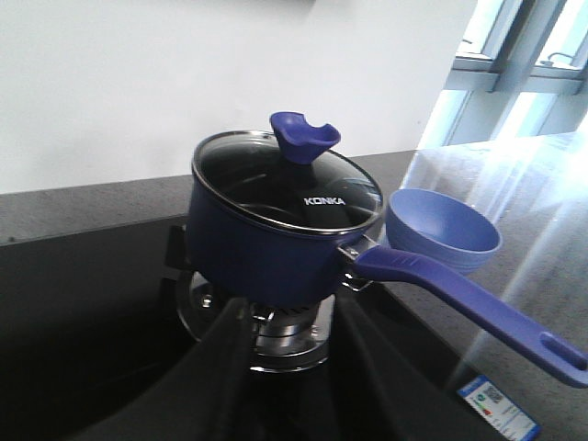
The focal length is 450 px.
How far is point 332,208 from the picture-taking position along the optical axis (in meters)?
0.339

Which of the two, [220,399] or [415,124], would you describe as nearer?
[220,399]

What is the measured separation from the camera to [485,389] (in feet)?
1.426

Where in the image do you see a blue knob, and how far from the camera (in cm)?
(303, 137), 36.2 cm

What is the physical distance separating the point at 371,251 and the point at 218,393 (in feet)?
0.897

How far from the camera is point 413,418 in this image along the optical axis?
0.067 metres

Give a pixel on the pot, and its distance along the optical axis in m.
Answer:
(262, 249), 0.326 m

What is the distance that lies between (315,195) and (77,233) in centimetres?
27.5

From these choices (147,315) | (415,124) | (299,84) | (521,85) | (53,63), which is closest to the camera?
(147,315)

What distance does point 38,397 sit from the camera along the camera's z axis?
31.9 cm

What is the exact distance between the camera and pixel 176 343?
38.9 cm

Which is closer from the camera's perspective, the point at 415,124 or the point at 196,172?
the point at 196,172

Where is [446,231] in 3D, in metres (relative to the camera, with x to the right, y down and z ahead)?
(0.216, 0.041, 0.645)

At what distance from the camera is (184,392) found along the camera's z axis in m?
0.072

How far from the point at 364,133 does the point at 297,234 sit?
0.571 m

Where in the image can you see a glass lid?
(286, 184)

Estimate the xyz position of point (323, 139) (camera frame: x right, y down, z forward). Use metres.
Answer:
(0.024, -0.051, 0.364)

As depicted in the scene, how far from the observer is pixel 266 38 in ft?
1.979

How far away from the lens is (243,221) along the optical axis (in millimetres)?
319

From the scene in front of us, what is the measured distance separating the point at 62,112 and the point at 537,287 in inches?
25.06
